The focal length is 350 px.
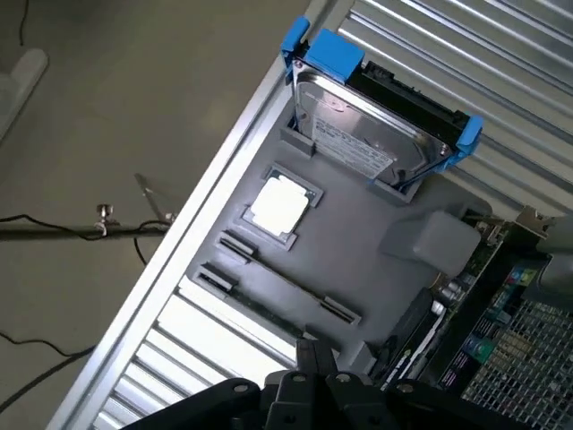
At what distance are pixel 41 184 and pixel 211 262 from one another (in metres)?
1.249

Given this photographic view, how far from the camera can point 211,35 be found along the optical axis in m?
1.245

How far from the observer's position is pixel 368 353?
0.301 m

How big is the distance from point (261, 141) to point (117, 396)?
0.291 meters

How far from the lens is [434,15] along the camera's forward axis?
34.2 cm

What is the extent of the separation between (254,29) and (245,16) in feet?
0.193

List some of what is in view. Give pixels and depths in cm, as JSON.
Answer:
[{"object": "blue plastic bracket", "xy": [335, 55], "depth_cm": 18.2}]

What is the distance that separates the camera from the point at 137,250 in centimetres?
115.0

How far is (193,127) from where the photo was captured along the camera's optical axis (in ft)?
4.023

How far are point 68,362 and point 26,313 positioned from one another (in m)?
0.919

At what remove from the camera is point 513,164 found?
0.329 m

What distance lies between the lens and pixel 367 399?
0.312ft

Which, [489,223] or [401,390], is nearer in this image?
[401,390]

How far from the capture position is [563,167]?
1.064 ft

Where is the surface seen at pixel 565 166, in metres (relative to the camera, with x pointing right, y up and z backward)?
(0.260, 0.049, -0.324)

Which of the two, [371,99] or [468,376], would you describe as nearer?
[371,99]

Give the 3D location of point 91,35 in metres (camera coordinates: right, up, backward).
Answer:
(-0.718, 0.680, -1.289)
